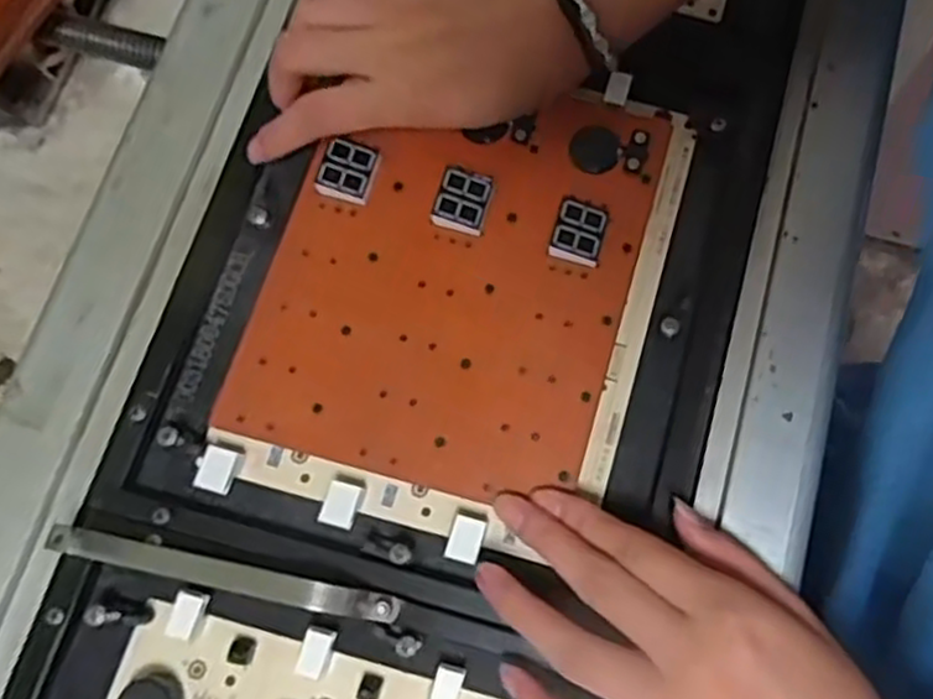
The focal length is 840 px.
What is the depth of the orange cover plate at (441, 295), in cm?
36.5
